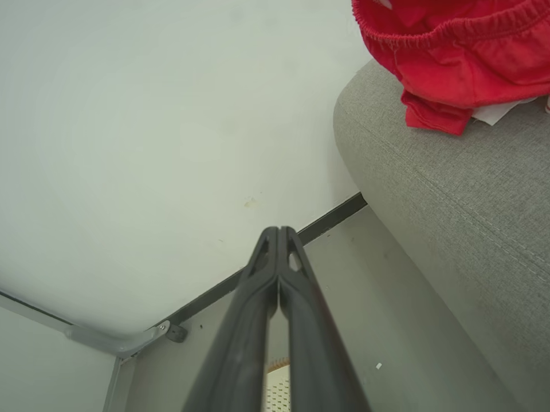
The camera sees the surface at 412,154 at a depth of 0.27 m.
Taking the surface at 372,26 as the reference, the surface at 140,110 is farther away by 0.32 m.
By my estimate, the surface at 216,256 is 0.75 m from the camera.
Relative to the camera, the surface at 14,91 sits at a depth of 0.49 m.
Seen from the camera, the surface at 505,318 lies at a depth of 0.18 m.
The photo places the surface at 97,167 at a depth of 0.58 m.
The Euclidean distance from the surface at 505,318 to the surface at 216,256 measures 0.65 m.
